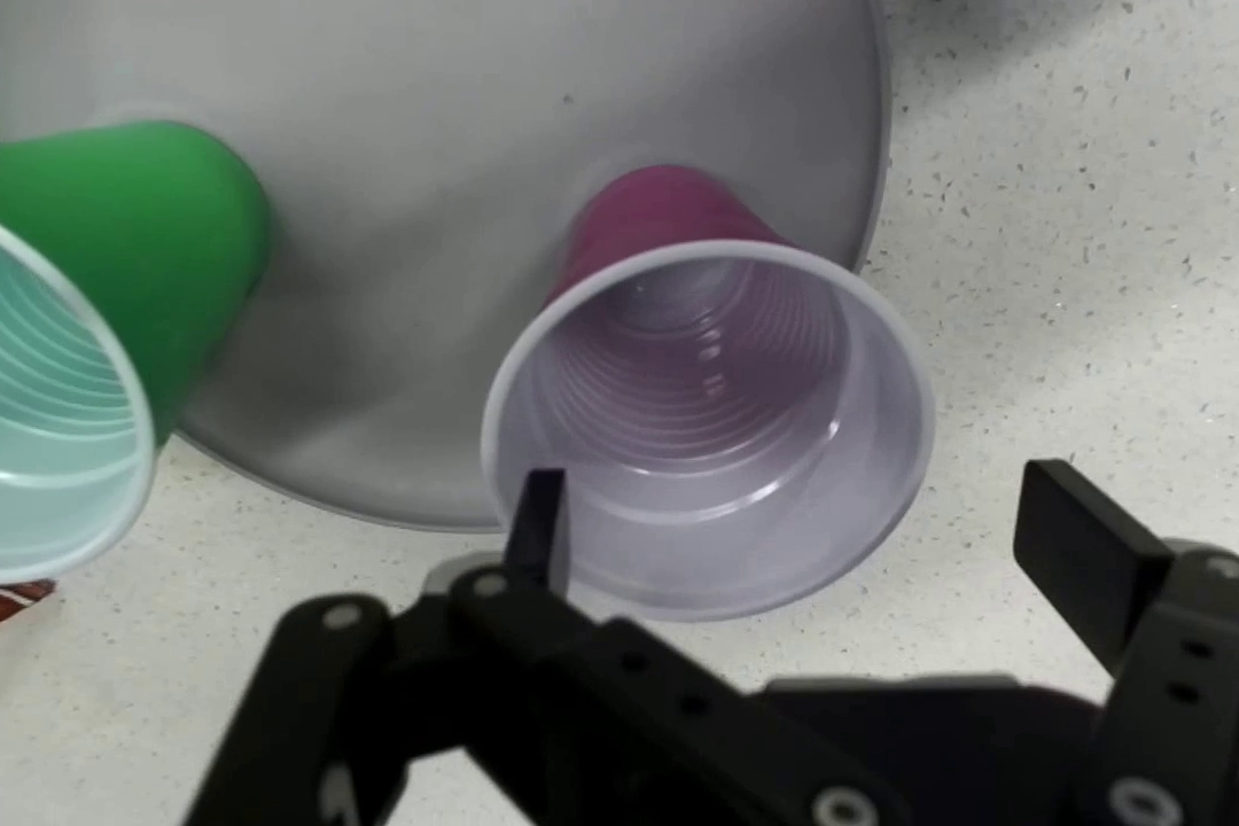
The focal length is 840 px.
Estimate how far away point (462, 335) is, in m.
0.286
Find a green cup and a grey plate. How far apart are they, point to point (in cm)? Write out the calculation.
Green cup: at (80, 236), depth ≈ 16.2 cm
Grey plate: at (431, 122), depth ≈ 25.1 cm
Offset in the image plane ≈ 7.0 cm
Depth offset = 25.1 - 16.2 = 8.9 cm
Straight-line distance = sqrt(offset in the image plane^2 + depth offset^2) = sqrt(7.0^2 + 8.9^2) = 11.3 cm
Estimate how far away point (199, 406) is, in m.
0.292
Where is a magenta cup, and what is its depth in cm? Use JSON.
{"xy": [712, 382], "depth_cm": 25.3}
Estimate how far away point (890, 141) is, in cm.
25.9
